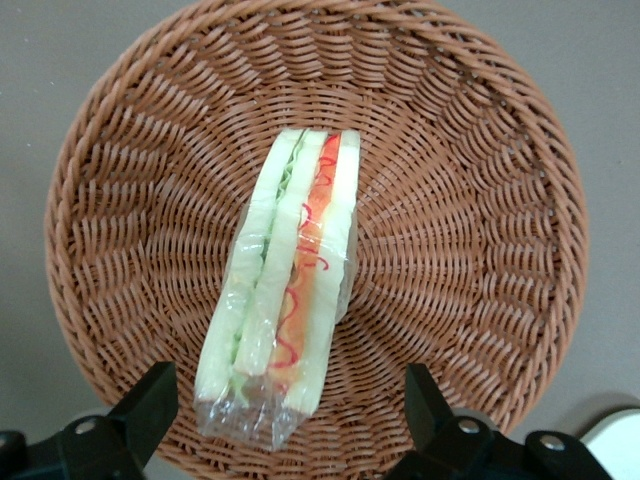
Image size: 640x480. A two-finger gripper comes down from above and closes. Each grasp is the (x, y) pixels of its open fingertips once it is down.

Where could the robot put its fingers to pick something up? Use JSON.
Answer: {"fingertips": [[199, 305], [352, 329]]}

